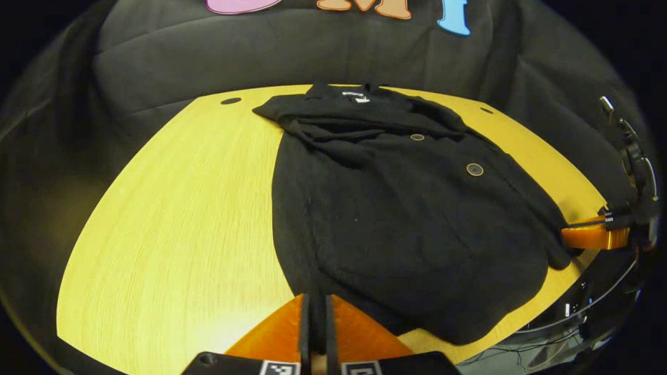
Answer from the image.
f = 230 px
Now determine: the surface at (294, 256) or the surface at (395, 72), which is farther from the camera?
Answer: surface at (395, 72)
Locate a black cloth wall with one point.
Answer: (319, 54)
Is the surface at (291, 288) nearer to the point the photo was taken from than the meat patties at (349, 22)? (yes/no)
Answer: Not in the image
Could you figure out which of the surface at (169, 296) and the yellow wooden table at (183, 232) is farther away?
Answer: yellow wooden table at (183, 232)
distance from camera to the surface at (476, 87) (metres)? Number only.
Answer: 0.740
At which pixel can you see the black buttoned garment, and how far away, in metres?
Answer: (405, 232), 0.160m
